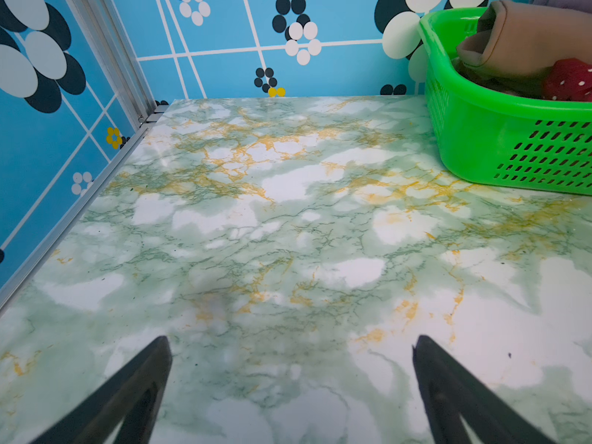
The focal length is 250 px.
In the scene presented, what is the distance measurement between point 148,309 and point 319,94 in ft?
1.254

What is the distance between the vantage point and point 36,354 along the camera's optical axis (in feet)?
0.566

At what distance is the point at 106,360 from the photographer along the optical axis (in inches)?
6.71

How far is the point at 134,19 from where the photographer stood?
347 millimetres

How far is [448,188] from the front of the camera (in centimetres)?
26.2

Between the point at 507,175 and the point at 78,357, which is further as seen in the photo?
the point at 507,175

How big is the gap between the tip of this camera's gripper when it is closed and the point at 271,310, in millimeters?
94

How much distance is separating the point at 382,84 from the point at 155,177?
0.364 m

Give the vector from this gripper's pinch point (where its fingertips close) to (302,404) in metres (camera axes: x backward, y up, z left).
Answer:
(-0.057, -0.057, -0.007)

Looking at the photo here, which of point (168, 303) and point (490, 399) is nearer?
point (490, 399)

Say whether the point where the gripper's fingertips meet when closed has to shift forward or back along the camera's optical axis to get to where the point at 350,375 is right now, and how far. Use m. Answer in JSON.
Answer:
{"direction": "forward", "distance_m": 0.066}

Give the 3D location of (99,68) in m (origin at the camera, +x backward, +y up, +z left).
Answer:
(-0.339, 0.210, 0.286)

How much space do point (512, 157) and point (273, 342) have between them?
25.3 cm

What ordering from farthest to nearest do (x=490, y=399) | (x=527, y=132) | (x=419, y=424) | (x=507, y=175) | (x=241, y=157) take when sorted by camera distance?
(x=241, y=157)
(x=507, y=175)
(x=527, y=132)
(x=419, y=424)
(x=490, y=399)

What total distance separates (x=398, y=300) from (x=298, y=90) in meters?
0.352

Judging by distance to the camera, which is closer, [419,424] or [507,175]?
[419,424]

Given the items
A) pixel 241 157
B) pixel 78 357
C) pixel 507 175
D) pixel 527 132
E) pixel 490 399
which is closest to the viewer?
pixel 490 399

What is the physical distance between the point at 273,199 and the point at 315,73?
0.251 metres

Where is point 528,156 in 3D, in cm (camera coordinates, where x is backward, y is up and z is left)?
(-22.1, 5.4, -20.2)

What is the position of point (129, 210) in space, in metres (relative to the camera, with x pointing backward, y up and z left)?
(-0.255, 0.012, 0.175)

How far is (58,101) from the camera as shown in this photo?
11.26 inches

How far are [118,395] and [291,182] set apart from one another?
0.742ft

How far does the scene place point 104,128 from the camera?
0.352 metres

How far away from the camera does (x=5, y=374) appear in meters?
0.165

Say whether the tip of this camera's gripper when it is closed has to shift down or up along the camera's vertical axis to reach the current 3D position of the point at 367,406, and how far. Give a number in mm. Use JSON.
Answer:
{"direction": "down", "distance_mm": 56}

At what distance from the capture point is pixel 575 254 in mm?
212

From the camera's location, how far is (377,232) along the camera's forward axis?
22.9 centimetres
